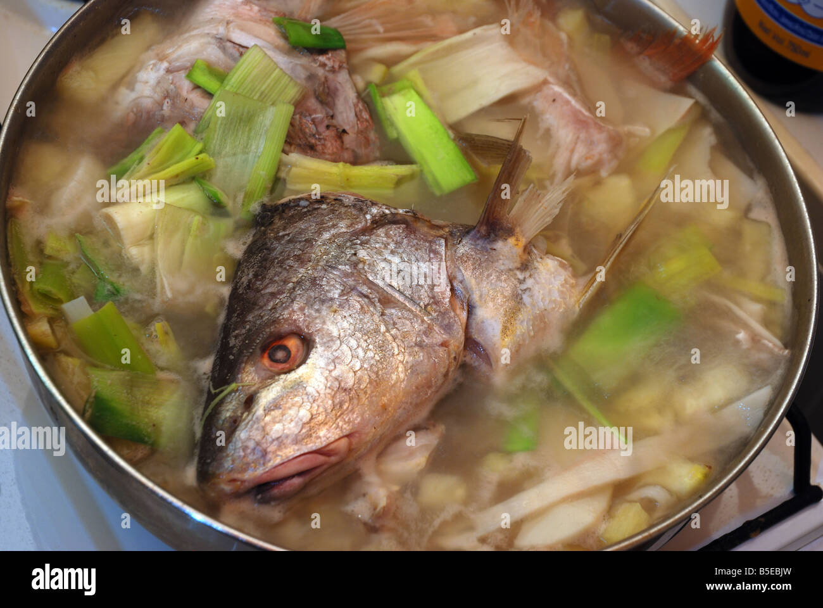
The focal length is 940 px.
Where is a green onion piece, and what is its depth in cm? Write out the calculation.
Location: (342, 175)
Endpoints: (280, 172), (413, 177)
Size in the image = √((413 - 280)² + (177 - 172)²) = 133 px
Actual size ≈ 5.5 cm
Depth = focal length · actual size / size in the image = 940 · 5.5 / 133 = 38.9 cm
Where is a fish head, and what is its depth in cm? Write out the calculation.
Location: (311, 365)
Endpoints: (264, 501), (358, 221)
Size in the image = √((358 - 264)² + (501 - 221)²) = 295 px
Actual size ≈ 10.0 cm
Depth = focal length · actual size / size in the image = 940 · 10.0 / 295 = 31.9 cm
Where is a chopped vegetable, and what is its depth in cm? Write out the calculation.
Location: (470, 71)
Endpoints: (391, 76), (544, 70)
Size in the image = √((544 - 391)² + (76 - 70)²) = 153 px
Actual size ≈ 7.0 cm
Depth = focal length · actual size / size in the image = 940 · 7.0 / 153 = 43.0 cm
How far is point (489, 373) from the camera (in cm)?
35.6
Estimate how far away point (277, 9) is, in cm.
41.9
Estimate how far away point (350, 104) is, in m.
0.402
